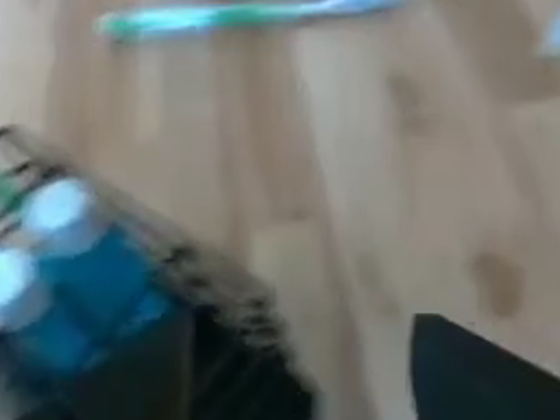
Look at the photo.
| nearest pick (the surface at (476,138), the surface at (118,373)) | the surface at (118,373) |
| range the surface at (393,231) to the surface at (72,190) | 0.158m |
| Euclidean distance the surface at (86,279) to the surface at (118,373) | 0.194m |
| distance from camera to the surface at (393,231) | 0.345m |
